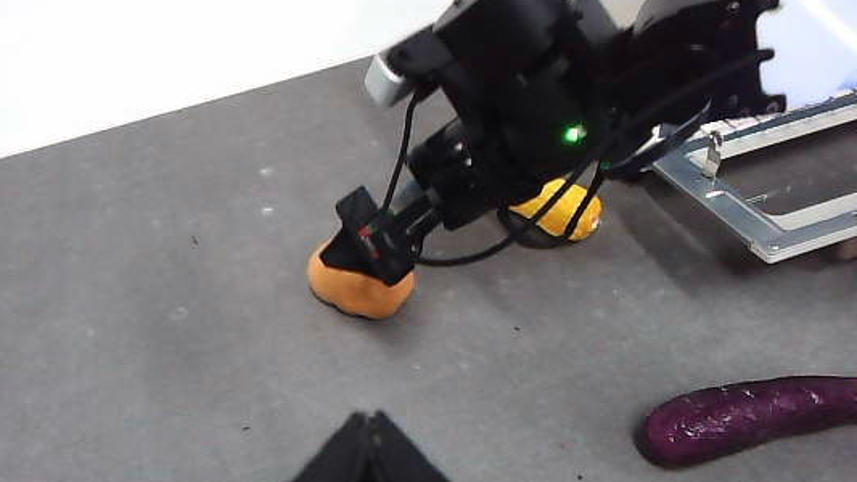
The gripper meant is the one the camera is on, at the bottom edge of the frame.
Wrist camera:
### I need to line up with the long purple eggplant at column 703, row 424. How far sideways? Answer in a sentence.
In the left-right direction, the long purple eggplant at column 703, row 424 is displaced from the claw by 7.8 in to the right.

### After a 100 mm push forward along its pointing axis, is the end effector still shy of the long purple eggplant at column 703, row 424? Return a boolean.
true

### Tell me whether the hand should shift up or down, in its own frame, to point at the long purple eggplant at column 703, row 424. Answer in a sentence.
For pointing at the long purple eggplant at column 703, row 424, the required vertical shift in the gripper's frame is down.

